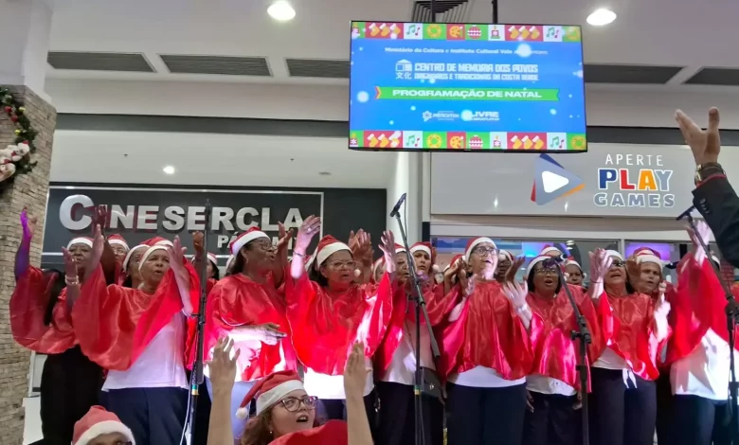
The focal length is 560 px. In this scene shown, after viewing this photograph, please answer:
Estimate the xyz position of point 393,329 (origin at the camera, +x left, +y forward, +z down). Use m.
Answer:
(-0.13, 3.13, 0.59)

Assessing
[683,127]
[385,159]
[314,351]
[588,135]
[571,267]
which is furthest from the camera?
[385,159]

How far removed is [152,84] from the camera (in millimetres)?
5617

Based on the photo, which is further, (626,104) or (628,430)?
(626,104)

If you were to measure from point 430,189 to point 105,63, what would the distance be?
3247 mm

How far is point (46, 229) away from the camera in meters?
8.04

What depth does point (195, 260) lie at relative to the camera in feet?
10.3

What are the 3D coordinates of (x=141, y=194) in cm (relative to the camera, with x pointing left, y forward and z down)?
(330, 816, -40)

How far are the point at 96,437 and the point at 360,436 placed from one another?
2.85 ft

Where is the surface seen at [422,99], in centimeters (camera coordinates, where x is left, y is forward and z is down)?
(-30, 326, -71)

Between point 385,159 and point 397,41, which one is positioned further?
point 385,159

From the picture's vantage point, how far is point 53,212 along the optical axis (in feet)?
26.8

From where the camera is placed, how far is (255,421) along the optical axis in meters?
1.73

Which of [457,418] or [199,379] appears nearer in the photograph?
[199,379]

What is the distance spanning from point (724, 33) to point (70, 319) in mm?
5078

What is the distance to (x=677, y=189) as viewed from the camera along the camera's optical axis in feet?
17.8

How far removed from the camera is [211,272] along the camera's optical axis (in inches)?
145

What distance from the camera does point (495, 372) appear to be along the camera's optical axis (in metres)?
3.06

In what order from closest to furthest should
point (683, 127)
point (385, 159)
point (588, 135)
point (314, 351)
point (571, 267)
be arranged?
point (683, 127) → point (314, 351) → point (571, 267) → point (588, 135) → point (385, 159)

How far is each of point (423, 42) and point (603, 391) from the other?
2.32 metres

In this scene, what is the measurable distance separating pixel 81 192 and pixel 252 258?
6.23 metres

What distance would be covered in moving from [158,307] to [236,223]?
5.23m

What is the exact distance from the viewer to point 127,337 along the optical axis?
2.85m
